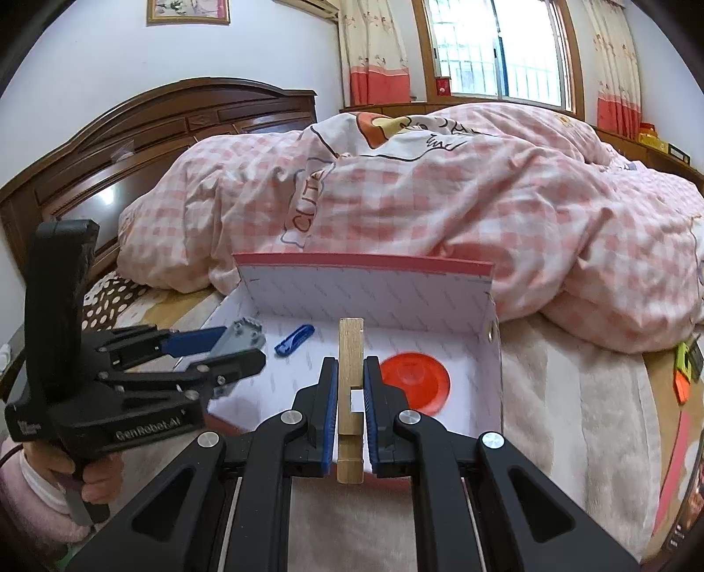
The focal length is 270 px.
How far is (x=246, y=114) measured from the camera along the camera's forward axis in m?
1.211

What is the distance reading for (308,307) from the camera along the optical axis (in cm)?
30.9

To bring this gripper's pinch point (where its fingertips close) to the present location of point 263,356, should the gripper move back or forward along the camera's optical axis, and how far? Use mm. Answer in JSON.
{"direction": "forward", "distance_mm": 42}

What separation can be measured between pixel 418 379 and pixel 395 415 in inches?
6.13

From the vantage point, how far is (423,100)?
6.671 feet

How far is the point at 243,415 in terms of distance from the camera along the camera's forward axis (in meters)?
0.225

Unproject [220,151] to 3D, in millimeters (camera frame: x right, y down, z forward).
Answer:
(-242, -265, 403)

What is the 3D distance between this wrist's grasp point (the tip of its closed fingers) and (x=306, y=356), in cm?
15.7

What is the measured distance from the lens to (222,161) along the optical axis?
39.3 centimetres

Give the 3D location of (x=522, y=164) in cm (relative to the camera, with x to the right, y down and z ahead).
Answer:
(17.8, -13.7, 21.9)

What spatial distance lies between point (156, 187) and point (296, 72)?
1.783 m

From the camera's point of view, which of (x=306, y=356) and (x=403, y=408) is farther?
(x=306, y=356)

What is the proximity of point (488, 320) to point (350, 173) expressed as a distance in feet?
0.726

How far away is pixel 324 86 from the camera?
178.5cm

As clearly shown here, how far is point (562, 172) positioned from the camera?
0.200 metres

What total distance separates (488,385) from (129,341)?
276 mm

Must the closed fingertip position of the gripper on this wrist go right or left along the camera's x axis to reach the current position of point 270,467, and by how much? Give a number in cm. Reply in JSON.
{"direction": "left", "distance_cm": 2.1}

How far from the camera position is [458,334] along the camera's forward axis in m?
0.264

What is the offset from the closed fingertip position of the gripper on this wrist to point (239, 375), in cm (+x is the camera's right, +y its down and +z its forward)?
(-7.0, 1.2, 2.1)

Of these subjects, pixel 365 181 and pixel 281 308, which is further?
pixel 281 308

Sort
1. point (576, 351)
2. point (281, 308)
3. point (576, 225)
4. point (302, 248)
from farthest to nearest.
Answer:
point (302, 248)
point (281, 308)
point (576, 351)
point (576, 225)

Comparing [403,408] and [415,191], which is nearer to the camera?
[403,408]

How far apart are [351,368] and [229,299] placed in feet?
0.751

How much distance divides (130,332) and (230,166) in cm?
30.3

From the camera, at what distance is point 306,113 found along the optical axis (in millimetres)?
1676

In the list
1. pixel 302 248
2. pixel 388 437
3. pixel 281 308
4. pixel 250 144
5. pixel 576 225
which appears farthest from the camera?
pixel 250 144

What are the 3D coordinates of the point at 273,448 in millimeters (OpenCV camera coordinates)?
(-21, 40, 61)
